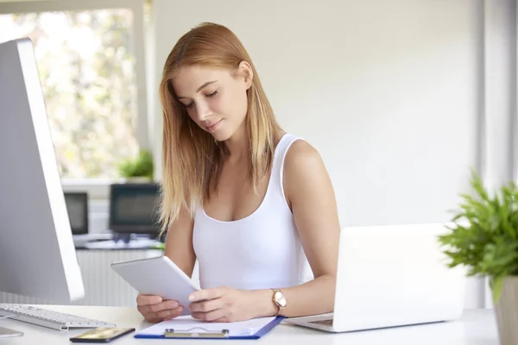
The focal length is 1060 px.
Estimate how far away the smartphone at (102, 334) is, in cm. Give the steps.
Edges: (69, 339), (135, 329)
Physical size across the view ~ 12.3 cm
Size in pixels = sqrt((135 - 69)**2 + (339 - 329)**2) = 67 px
Depth = focal length * physical size / size in pixels = 1060 * 12.3 / 67 = 194.6 cm
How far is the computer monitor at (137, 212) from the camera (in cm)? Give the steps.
Edges: (135, 183), (135, 233)
Physical size across the view ~ 23.4 cm
Size in pixels = 233 - 183 = 50 px
Depth = focal length * physical size / size in pixels = 1060 * 23.4 / 50 = 496.1 cm
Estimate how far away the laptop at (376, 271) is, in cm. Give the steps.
Edges: (286, 319), (463, 311)
Physical size across the view ~ 33.2 cm
Size in pixels = sqrt((463 - 286)**2 + (319 - 311)**2) = 177 px
Depth = focal length * physical size / size in pixels = 1060 * 33.2 / 177 = 198.8 cm
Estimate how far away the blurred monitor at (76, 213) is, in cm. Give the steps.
Edges: (75, 192), (76, 234)
Physical size across the view ~ 19.6 cm
Size in pixels = sqrt((76 - 75)**2 + (234 - 192)**2) = 42 px
Depth = focal length * physical size / size in pixels = 1060 * 19.6 / 42 = 494.7 cm
